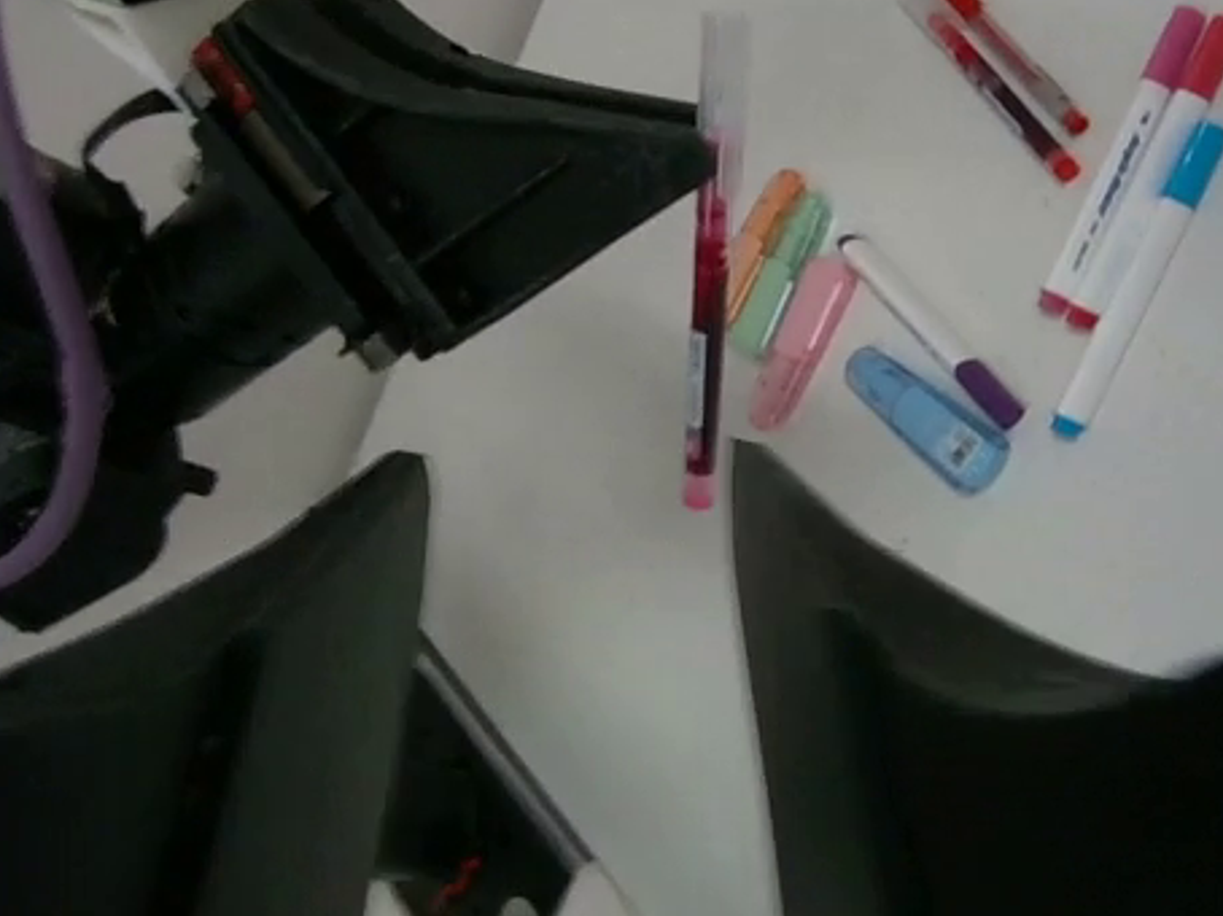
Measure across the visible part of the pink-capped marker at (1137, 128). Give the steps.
Real size ≈ 12.3 cm
Edges: (1052, 313), (1194, 8)
Apparent size = √((1194 − 1052)² + (313 − 8)²) = 336 px
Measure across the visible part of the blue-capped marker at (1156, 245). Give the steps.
Real size ≈ 12.2 cm
Edges: (1062, 434), (1216, 126)
Apparent size = √((1216 − 1062)² + (434 − 126)²) = 344 px
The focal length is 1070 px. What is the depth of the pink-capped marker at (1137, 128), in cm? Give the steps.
Distance from the camera = focal length × real size ÷ apparent size = 1070 × 12.3 ÷ 336 = 39.2 cm
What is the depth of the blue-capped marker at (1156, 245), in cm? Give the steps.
Distance from the camera = focal length × real size ÷ apparent size = 1070 × 12.2 ÷ 344 = 37.9 cm
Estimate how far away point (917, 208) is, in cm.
47.1
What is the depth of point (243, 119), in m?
0.27
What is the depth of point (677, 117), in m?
0.27
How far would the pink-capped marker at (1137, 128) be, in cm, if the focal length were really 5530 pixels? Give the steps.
Distance from the camera = focal length × real size ÷ apparent size = 5530 × 12.3 ÷ 336 = 202.4 cm
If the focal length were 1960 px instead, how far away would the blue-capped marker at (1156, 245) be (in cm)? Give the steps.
Distance from the camera = focal length × real size ÷ apparent size = 1960 × 12.2 ÷ 344 = 69.5 cm
